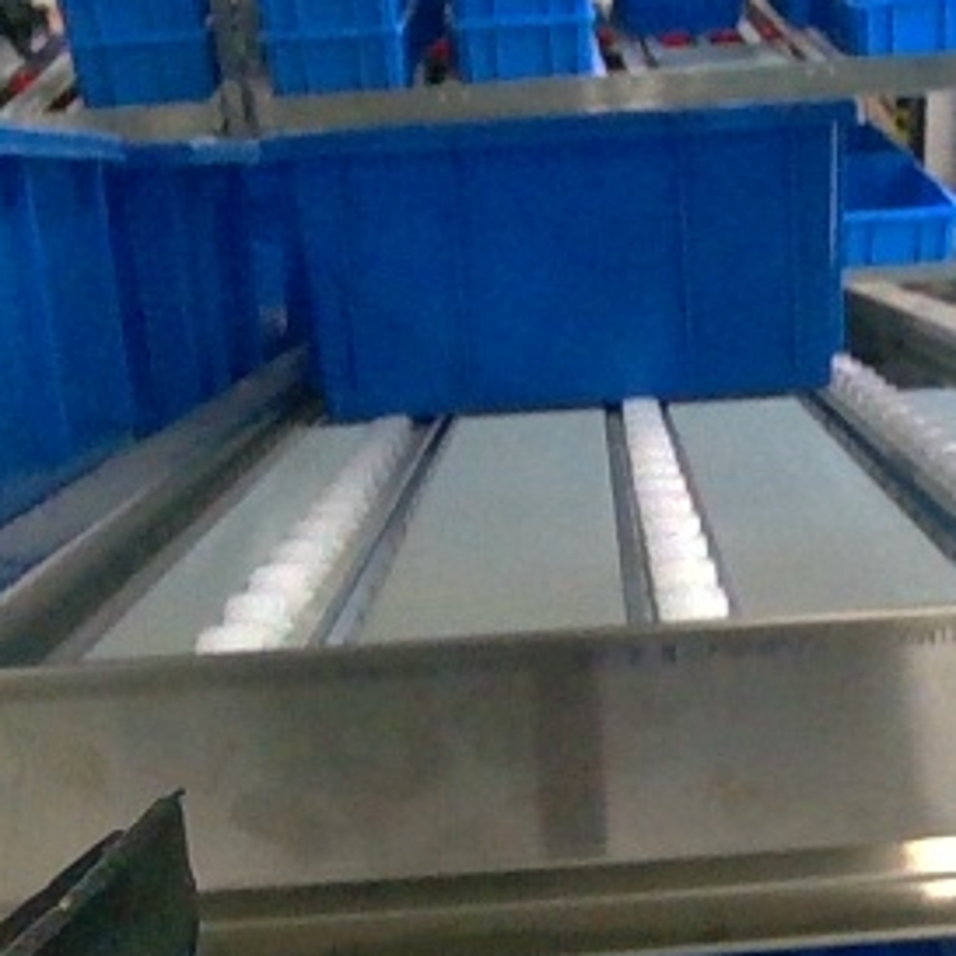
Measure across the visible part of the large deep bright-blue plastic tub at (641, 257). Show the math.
Actual span ≈ 30.8 cm
Edges: (309, 277), (830, 246)
Span in the image = √((830 − 309)² + (277 − 246)²) = 522 px
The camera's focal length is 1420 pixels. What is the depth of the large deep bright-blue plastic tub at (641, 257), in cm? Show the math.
Distance = focal length × actual span ÷ span in the image = 1420 × 30.8 ÷ 522 = 83.8 cm
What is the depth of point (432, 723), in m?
0.36
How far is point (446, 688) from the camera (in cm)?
36.1
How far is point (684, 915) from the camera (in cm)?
39.6
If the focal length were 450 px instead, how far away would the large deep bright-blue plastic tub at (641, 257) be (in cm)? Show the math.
Distance = focal length × actual span ÷ span in the image = 450 × 30.8 ÷ 522 = 26.6 cm
